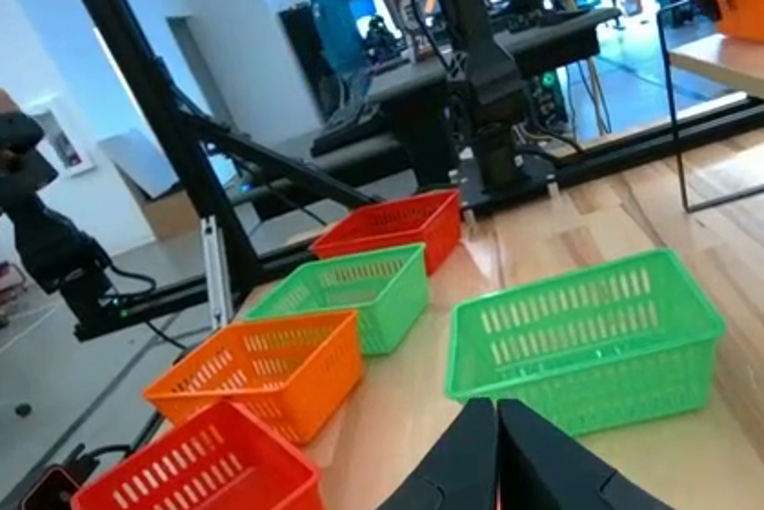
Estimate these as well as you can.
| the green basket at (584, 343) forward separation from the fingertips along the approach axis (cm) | 28 |
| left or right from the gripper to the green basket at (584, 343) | right |
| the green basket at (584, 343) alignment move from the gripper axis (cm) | 8 right / 10 down |
